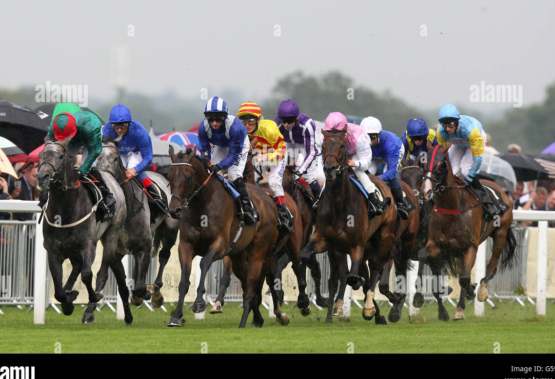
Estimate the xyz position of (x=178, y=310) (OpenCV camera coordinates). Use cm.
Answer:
(-99, 121, 995)

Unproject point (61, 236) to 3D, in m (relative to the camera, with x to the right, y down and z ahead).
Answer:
(-2.12, 0.46, 9.80)

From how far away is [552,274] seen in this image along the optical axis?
14439 mm

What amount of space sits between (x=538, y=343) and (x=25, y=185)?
25.8ft

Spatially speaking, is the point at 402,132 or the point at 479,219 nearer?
the point at 479,219

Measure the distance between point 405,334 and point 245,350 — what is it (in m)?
2.40

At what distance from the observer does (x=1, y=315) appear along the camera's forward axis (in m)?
12.0

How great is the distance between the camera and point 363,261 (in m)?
11.6

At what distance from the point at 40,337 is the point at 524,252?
26.2 ft

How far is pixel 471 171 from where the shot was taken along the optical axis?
1249cm

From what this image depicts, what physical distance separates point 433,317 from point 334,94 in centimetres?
5633

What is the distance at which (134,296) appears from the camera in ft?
36.7

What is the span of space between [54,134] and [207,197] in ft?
5.58

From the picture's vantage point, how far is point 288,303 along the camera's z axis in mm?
14867

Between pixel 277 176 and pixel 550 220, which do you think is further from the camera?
pixel 550 220

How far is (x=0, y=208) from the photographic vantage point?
10.8m

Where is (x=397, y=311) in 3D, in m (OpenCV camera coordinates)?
(1.45, 1.46, 12.01)

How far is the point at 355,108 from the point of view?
65141 mm

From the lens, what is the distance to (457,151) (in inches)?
500

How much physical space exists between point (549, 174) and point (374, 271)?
29.6 feet
